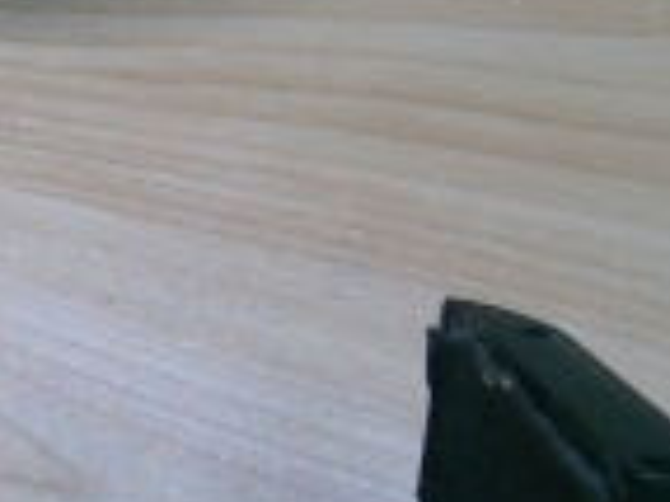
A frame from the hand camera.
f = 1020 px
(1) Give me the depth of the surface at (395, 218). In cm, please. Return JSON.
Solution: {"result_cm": 18}
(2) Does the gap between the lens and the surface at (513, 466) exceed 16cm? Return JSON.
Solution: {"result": false}
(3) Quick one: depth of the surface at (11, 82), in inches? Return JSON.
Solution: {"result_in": 8}
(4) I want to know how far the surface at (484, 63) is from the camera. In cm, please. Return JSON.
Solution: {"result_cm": 20}
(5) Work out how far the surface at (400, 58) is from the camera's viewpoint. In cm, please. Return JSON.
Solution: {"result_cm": 20}
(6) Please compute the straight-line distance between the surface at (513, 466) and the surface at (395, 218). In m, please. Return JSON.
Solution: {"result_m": 0.09}
